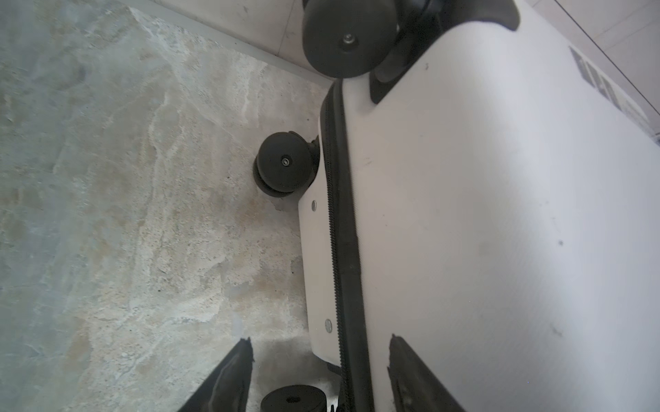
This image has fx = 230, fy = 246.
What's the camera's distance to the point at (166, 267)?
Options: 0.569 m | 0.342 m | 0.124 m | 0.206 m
0.206 m
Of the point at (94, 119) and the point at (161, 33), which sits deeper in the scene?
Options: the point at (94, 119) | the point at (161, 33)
the point at (161, 33)
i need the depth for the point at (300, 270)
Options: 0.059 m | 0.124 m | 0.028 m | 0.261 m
0.261 m
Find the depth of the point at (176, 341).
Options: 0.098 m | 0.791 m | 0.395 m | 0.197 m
0.197 m
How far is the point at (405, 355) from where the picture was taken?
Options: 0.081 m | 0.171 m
0.081 m
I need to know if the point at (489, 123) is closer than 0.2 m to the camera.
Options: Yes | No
Yes
